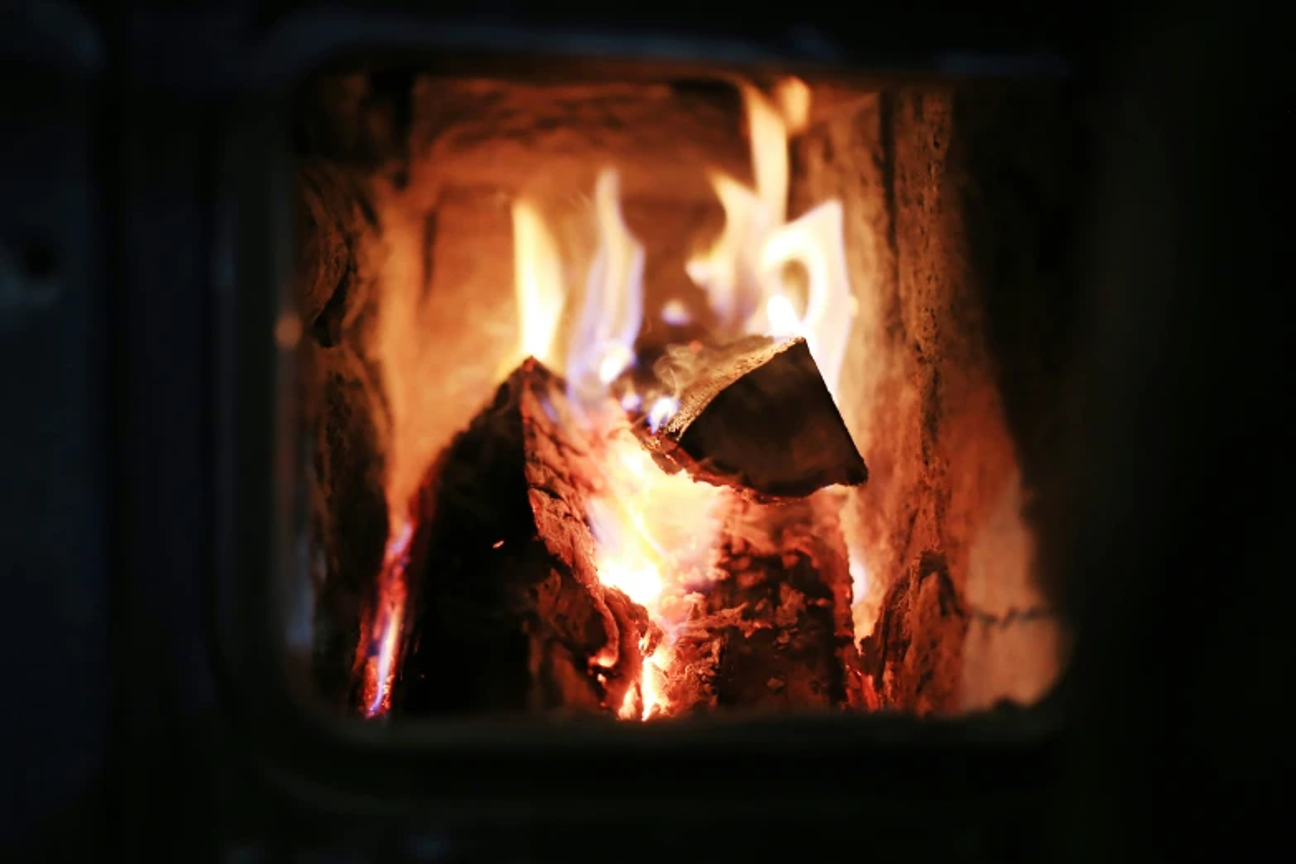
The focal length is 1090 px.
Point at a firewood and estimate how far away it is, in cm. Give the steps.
Pixel: (515, 571)
Edge pixels: (512, 710), (528, 360)
Size in pixels = sqrt((528 - 512)^2 + (710 - 360)^2) = 350 px
Real size ≈ 13.0 cm
Distance from the camera = focal length * real size / size in pixels = 1090 * 13.0 / 350 = 40.5 cm
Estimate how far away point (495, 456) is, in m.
0.423
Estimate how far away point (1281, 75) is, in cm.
27.8
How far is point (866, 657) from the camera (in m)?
0.408
